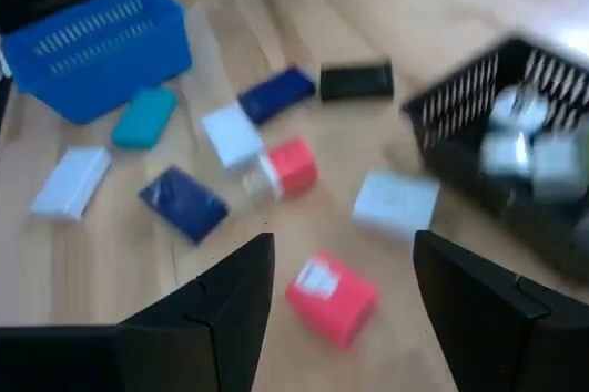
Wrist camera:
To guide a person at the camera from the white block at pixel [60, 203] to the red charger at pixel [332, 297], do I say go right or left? right
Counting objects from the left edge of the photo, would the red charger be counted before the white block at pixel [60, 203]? no
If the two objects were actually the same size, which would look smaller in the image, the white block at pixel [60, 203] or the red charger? the white block
